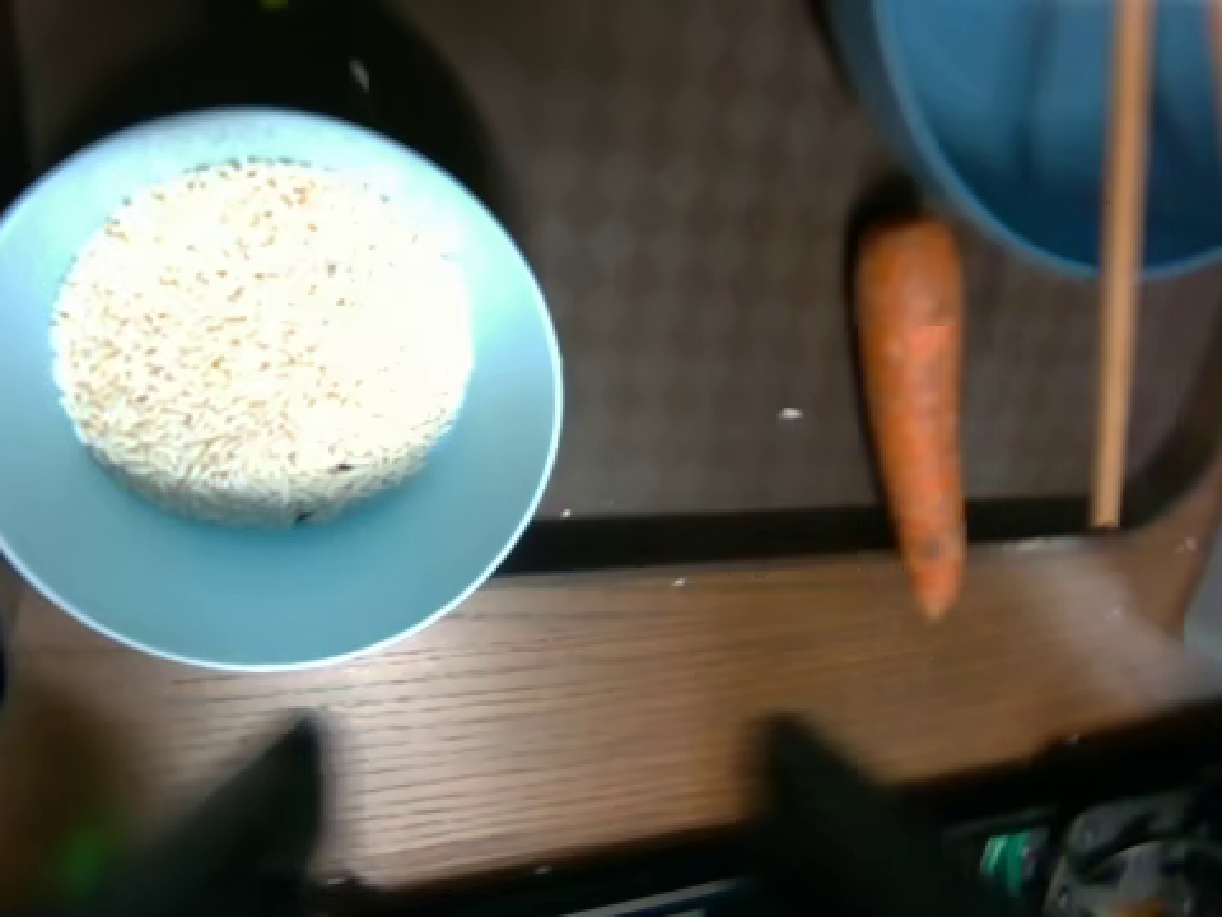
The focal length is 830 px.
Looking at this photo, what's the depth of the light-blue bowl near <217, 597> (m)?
0.194m.
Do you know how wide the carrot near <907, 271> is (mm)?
24mm.
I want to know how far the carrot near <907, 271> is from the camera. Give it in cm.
22.7cm.
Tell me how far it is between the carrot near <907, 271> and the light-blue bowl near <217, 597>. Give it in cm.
19.9cm.
